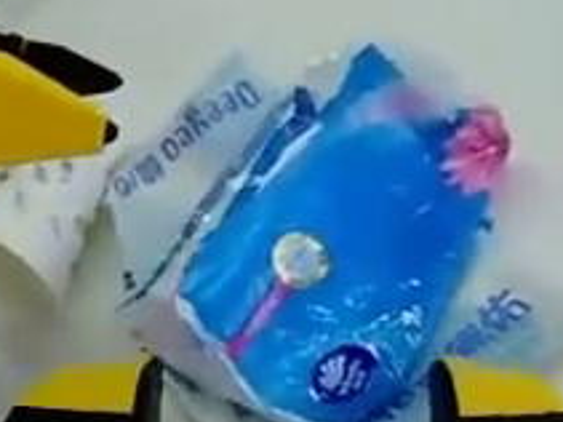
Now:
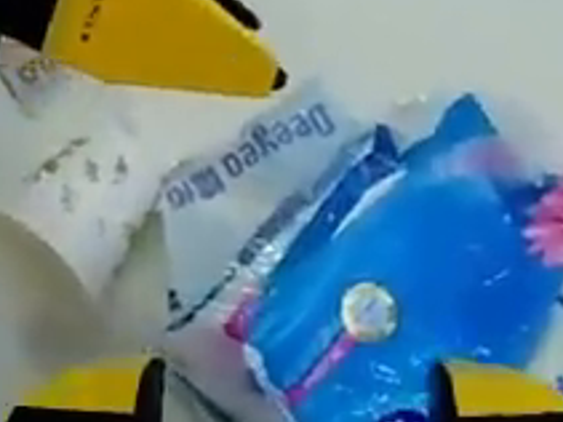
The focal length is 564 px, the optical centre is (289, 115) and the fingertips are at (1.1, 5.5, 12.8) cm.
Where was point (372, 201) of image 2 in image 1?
[291, 157]
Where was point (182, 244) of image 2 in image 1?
[132, 229]
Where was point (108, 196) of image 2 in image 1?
[58, 194]
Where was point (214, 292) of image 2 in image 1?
[163, 266]
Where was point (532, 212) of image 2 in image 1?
[448, 146]
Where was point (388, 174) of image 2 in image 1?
[305, 131]
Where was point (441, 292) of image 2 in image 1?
[369, 233]
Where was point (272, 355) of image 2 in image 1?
[206, 307]
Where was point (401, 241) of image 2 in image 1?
[324, 191]
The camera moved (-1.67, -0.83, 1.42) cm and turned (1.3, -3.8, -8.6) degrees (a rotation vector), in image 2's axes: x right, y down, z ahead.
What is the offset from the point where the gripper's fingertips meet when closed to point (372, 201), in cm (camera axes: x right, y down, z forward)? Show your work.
In image 1: (291, 157)
Lens distortion: small
Without the rotation = (291, 157) rotated by (-1.3, 3.8, 8.6) degrees = (321, 173)
Shift in x = 321 - 372 = -51 px
Pixels from centre = 321 - 289 = 32 px
Depth = (focal length · move right - pixels from centre · move ahead) / shift = (564 · (-1.67) - 32 · 1.42) / (-51) = (-941.88 - 45.44) / (-51) = -987.32 / (-51) = 19.4 cm
Right of the camera = (x - centre x) · depth / focal length = (372 - 289) · 19.4 / 564 = 2.9 cm
Down from the camera = (y - centre y) · depth / focal length = (201 - 115) · 19.4 / 564 = 3.0 cm
Offset = (right, down, depth) - fingertips = (2.9, 3.0, 19.4) - (1.1, 5.5, 12.8) = (1.8, -2.5, 6.6) cm
If I closed now, would that point be between the fingertips? no
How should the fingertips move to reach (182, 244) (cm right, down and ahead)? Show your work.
In image 1: (132, 229)
Lens distortion: too large to triangulate
Estimated depth ≈ 24.2 cm
Right of the camera ≈ -4.7 cm
Down from the camera ≈ 5.7 cm
Offset = (right, down, depth) - fingertips = (-4.7, 5.7, 24.2) - (1.1, 5.5, 12.8) = (-5.8, 0.2, 11.4) cm
If I closed now, would that point be between the fingertips? no
